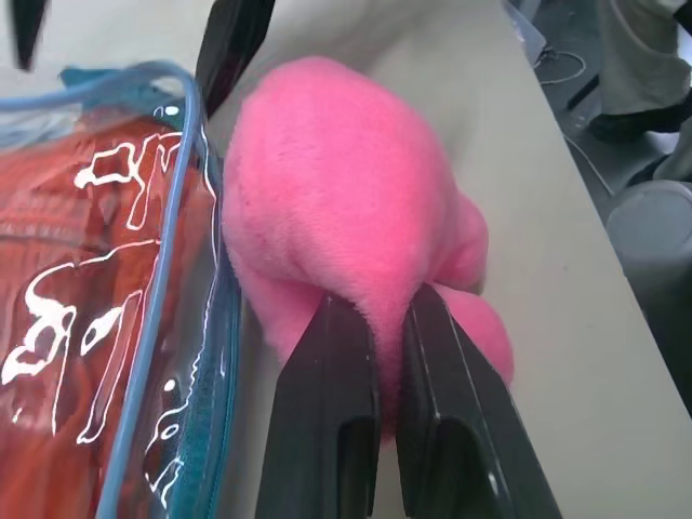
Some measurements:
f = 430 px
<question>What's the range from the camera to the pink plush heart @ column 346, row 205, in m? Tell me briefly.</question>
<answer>The depth is 0.081 m.</answer>
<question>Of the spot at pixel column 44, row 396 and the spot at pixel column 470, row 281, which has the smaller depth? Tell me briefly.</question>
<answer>That's the spot at pixel column 44, row 396.</answer>
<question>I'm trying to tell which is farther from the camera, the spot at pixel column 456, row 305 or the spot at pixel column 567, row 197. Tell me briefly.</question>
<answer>That's the spot at pixel column 567, row 197.</answer>
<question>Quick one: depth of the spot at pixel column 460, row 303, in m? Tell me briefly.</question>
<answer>About 0.092 m.</answer>
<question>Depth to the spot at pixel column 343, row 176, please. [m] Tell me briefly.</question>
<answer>Roughly 0.084 m from the viewpoint.</answer>
